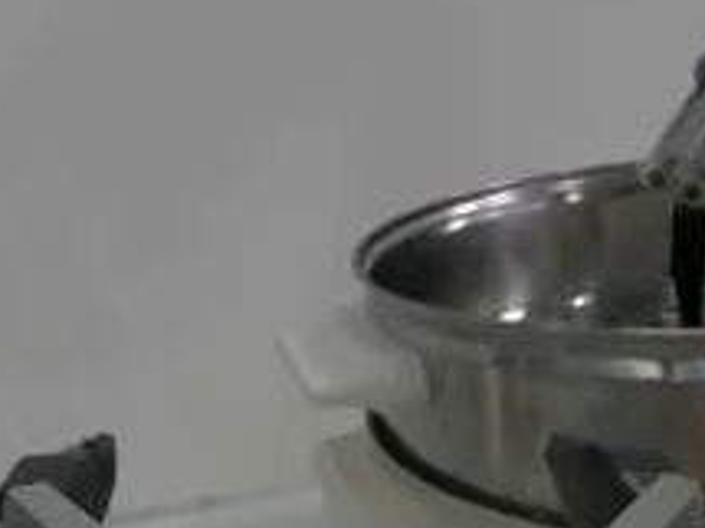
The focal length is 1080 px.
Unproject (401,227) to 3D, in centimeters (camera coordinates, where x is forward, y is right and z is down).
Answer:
(53.4, 2.3, -1.8)

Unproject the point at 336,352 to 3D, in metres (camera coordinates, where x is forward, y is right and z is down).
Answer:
(0.440, -0.008, 0.035)

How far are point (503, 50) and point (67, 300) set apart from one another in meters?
0.34

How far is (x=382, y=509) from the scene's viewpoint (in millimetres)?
444

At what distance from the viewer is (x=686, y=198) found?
397 millimetres

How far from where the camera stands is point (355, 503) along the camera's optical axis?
1.500 ft

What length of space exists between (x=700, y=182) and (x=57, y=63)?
0.43 m

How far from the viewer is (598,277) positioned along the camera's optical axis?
0.58m

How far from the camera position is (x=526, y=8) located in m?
0.73

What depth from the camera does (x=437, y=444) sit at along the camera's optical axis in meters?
0.42

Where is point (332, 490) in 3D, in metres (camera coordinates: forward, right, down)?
(0.471, -0.010, 0.097)

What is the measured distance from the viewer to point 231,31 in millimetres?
690

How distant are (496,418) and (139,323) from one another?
38.9cm

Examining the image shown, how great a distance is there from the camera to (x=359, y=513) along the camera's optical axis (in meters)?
0.46

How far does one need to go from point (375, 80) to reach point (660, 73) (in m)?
0.21

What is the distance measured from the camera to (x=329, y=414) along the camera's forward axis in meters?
0.78
